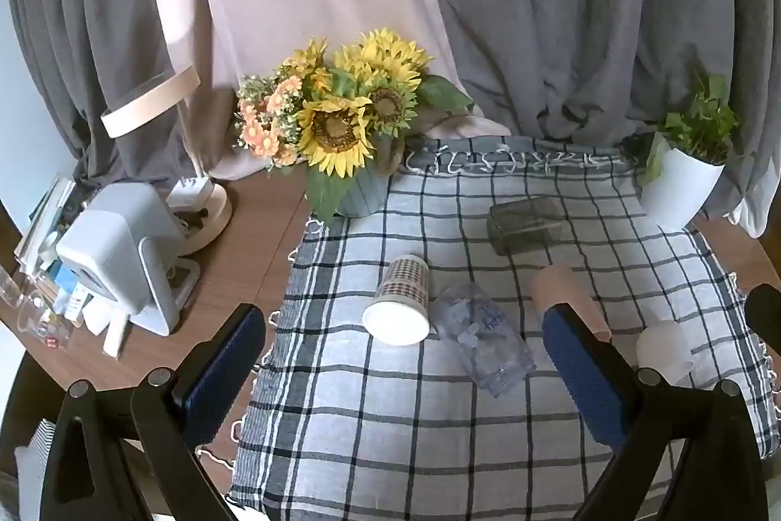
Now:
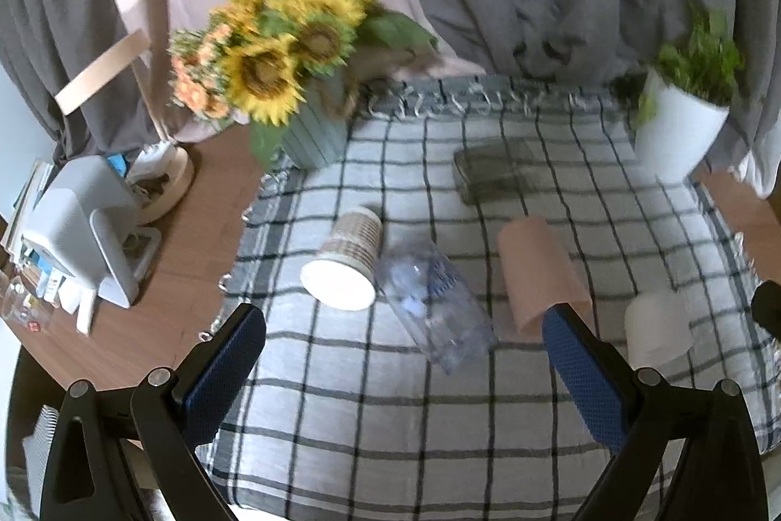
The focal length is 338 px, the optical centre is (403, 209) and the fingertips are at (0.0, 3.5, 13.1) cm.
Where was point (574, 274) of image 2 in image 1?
[596, 315]
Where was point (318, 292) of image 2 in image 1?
[378, 330]
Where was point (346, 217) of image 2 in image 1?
[399, 263]
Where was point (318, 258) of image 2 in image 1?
[382, 299]
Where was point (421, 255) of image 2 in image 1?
[472, 297]
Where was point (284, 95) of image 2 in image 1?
[352, 151]
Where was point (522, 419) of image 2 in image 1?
[556, 433]
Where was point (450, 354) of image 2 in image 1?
[497, 381]
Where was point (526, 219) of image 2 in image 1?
[552, 267]
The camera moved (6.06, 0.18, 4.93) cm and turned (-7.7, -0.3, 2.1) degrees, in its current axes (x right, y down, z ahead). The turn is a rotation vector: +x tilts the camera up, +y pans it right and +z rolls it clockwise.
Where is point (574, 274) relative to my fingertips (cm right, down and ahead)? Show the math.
Same point in image 1: (596, 315)
Lens distortion: too large to triangulate
Depth ≈ 27.5 cm
Right of the camera ≈ 15.5 cm
Down from the camera ≈ 5.8 cm
Offset = (right, down, depth) - fingertips = (15.5, 5.8, 27.5) - (0.0, 3.5, 13.1) = (15.5, 2.3, 14.4) cm
Between the fingers? no
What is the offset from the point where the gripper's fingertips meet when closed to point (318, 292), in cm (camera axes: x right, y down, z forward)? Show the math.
Same point in image 1: (378, 330)
Lens distortion: small
Corrected for the turn = (378, 330) rotated by (7.7, 0.3, -2.1) degrees = (384, 282)
Parallax in x = 384 - 318 = 66 px
Pixels from centre = 384 - 403 = -19 px
Depth = (focal length * move right - pixels from centre * move ahead) / parallax = (338 * 6.06 - (-19) * 4.93) / 66 = (2048.28 - (-93.67)) / 66 = 2141.95 / 66 = 32.5 cm
Right of the camera ≈ -8.5 cm
Down from the camera ≈ 8.3 cm
Offset = (right, down, depth) - fingertips = (-8.5, 8.3, 32.5) - (0.0, 3.5, 13.1) = (-8.5, 4.8, 19.4) cm
Between the fingers? no
